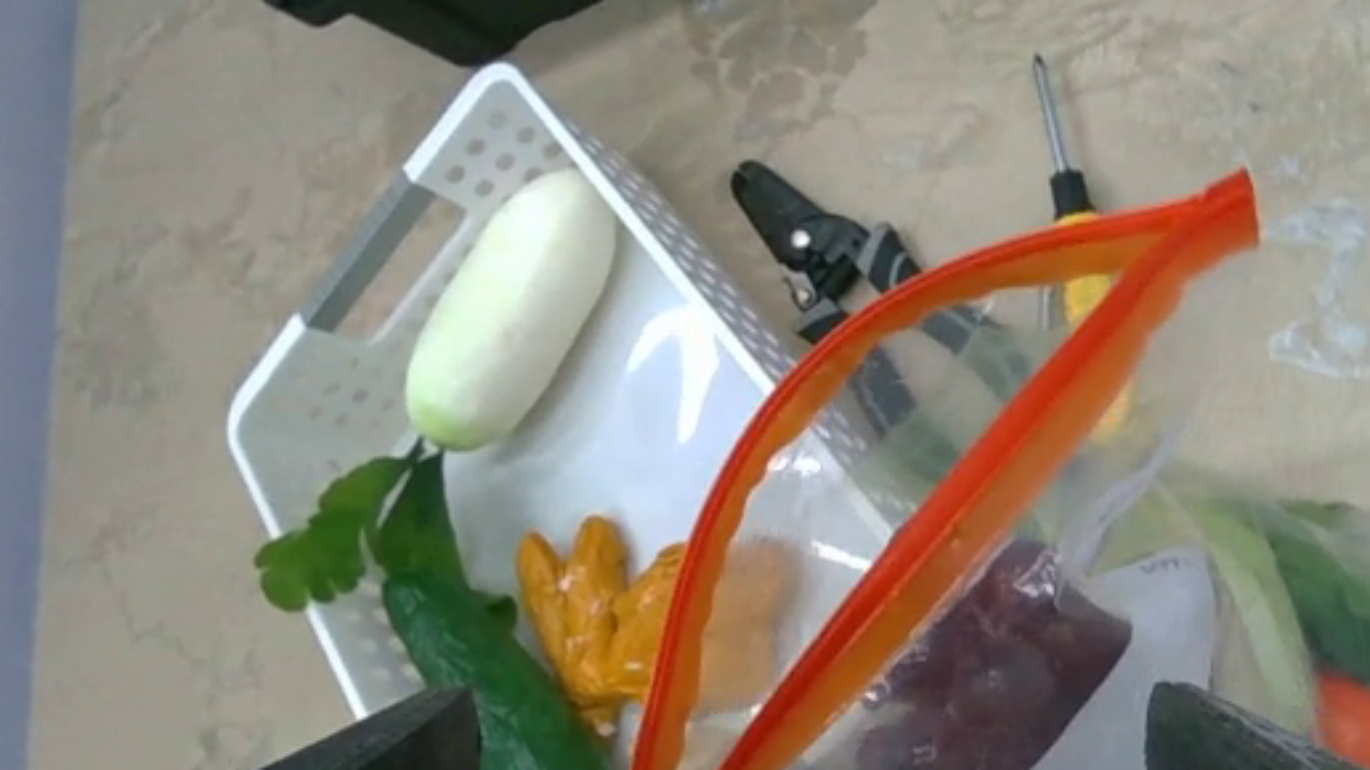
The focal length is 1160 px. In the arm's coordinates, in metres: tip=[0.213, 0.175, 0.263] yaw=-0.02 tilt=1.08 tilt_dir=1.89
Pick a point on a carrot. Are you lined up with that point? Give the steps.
Carrot: at (1366, 728)
Going straight down, the gripper lands at: (1243, 717)
Offset right in the image ≈ 0.037 m
Offset up in the image ≈ -0.003 m
Image right, in the arm's axes = (cos(yaw), sin(yaw)) = (cos(-0.02), sin(-0.02)) = (1.000, -0.020)
Image up, in the arm's axes = (-sin(yaw), cos(yaw)) = (0.020, 1.000)
Move = offset right * image right + offset up * image up = 0.037 * (1.000, -0.020) + (-0.003) * (0.020, 1.000) = (0.037, -0.004) m
New position = tip + move = (0.213, 0.175) + (0.037, -0.004) = (0.250, 0.171) m
Length of the move = sqrt(0.037^2 + (-0.004)^2) = 0.037 m
Lined up (within 0.02 m)? 0.037 >= 0.02, so no
